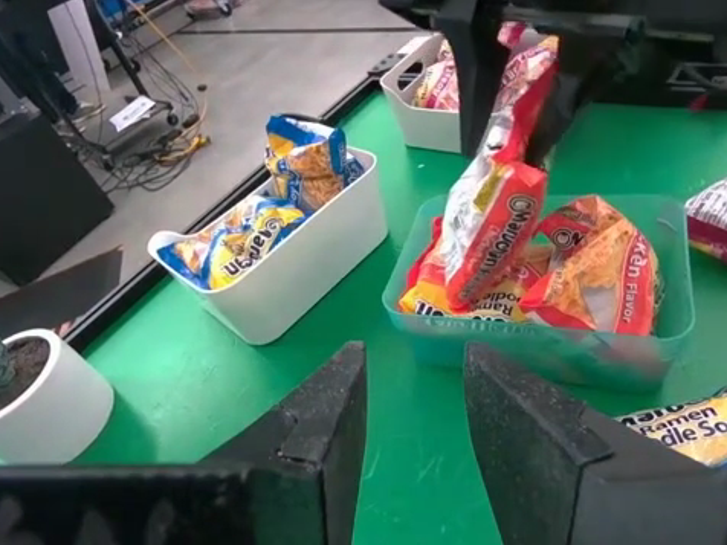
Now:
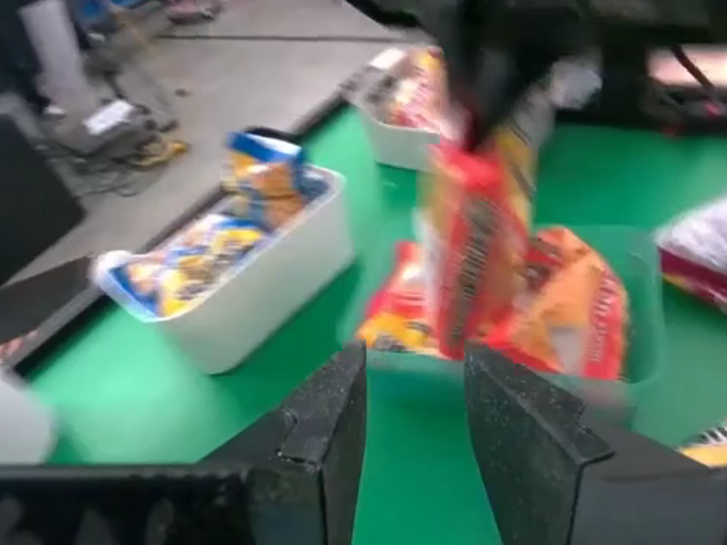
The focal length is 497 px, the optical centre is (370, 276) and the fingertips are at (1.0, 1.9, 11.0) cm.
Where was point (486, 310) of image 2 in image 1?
[519, 276]
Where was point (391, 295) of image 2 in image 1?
[429, 265]
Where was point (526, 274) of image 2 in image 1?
[558, 240]
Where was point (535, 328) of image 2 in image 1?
[569, 289]
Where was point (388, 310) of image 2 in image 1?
[427, 279]
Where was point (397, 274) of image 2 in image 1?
[434, 246]
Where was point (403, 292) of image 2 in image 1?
[441, 262]
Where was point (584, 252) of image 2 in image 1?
[615, 218]
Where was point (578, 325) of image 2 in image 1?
[610, 286]
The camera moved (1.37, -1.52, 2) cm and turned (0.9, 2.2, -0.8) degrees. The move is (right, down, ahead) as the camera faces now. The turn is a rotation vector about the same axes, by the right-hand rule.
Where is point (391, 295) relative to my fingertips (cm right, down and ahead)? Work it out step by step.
Same point in image 1: (429, 265)
Lens distortion: small
Without the rotation = (429, 265) rotated by (-0.9, -2.2, 0.8) degrees = (410, 274)
Parallax in y = 274 - 295 = -21 px
Pixels from centre = 274 - 276 = -2 px
Depth = (focal length * move down - pixels from centre * move ahead) / parallax = (497 * (-1.52) - (-2) * 2) / (-21) = (-755.44 - (-4)) / (-21) = -751.44 / (-21) = 35.8 cm
Right of the camera = (x - centre x) * depth / focal length = (391 - 370) * 35.8 / 497 = 1.5 cm
Down from the camera = (y - centre y) * depth / focal length = (295 - 276) * 35.8 / 497 = 1.4 cm
From the fingertips = (right, down, depth) - fingertips = (1.5, 1.4, 35.8) - (1.0, 1.9, 11.0) = (0.5, -0.5, 24.8) cm
If I closed now, would that point be between the fingertips? no
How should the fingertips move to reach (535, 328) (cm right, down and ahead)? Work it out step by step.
Same point in image 1: (569, 289)
Lens distortion: small
Without the rotation = (569, 289) rotated by (-0.9, -2.2, 0.8) degrees = (547, 299)
Parallax in y = 299 - 328 = -29 px
Pixels from centre = 299 - 276 = 23 px
Depth = (focal length * move down - pixels from centre * move ahead) / parallax = (497 * (-1.52) - 23 * 2) / (-29) = (-755.44 - 46) / (-29) = -801.44 / (-29) = 27.6 cm
Right of the camera = (x - centre x) * depth / focal length = (535 - 370) * 27.6 / 497 = 9.2 cm
Down from the camera = (y - centre y) * depth / focal length = (328 - 276) * 27.6 / 497 = 2.9 cm
From the fingertips = (right, down, depth) - fingertips = (9.2, 2.9, 27.6) - (1.0, 1.9, 11.0) = (8.2, 1.0, 16.6) cm
If I closed now, would that point be between the fingertips? no
